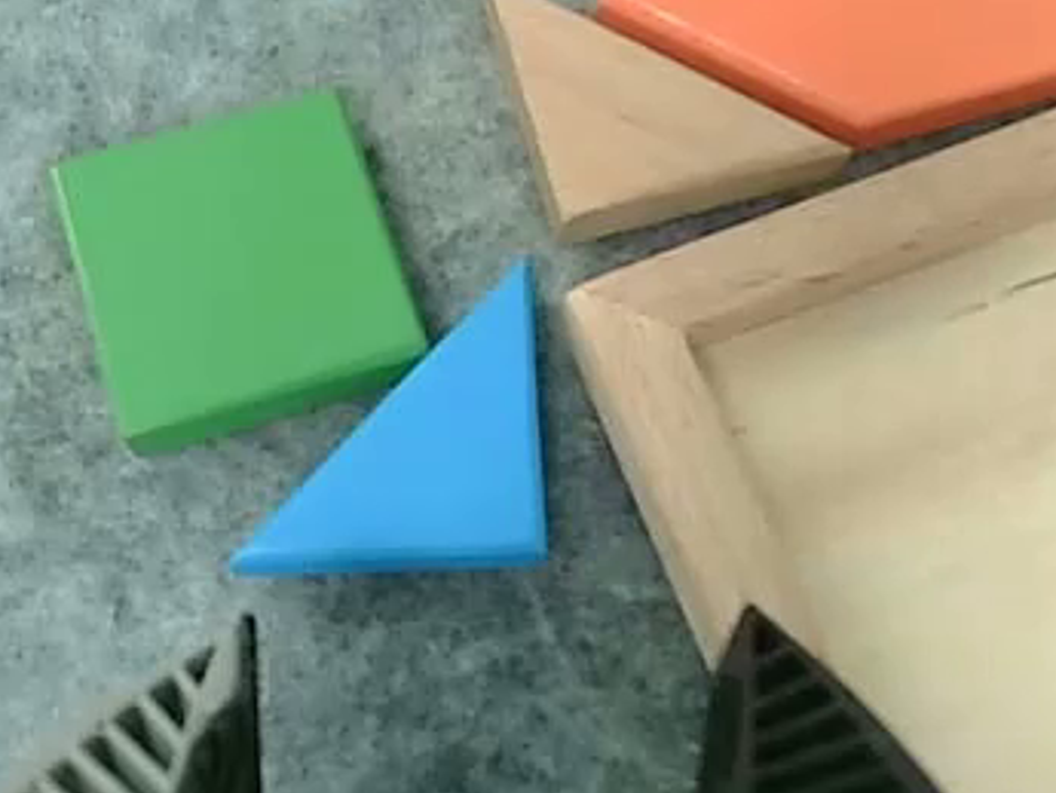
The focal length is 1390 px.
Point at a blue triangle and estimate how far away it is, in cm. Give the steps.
Position in the image: (426, 473)
Edges: (374, 411), (531, 561)
Size in the image = sqrt((531 - 374)**2 + (561 - 411)**2) = 217 px
True size ~ 2.1 cm
Depth = focal length * true size / size in the image = 1390 * 2.1 / 217 = 13.5 cm
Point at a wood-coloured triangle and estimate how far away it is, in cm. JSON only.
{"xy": [632, 136], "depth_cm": 14.8}
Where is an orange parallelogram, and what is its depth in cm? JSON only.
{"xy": [922, 13], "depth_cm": 15.3}
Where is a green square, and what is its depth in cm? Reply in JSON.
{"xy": [234, 264], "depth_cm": 14.1}
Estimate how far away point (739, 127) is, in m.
0.152
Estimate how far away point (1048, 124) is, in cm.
15.1
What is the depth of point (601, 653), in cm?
14.1
